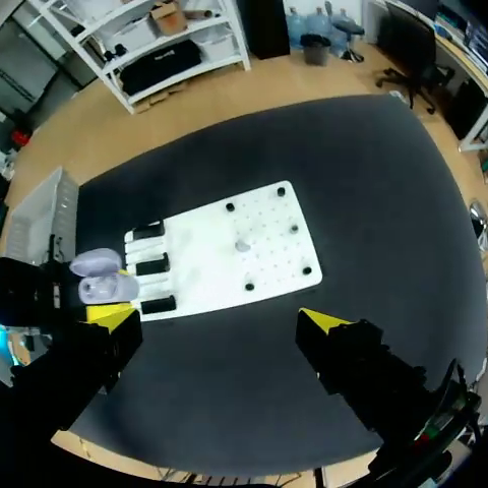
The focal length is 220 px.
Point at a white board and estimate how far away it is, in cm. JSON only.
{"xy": [208, 277], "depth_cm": 30.9}
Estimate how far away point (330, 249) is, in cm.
28.2
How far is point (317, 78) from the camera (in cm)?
128.8
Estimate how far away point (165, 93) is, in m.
1.58
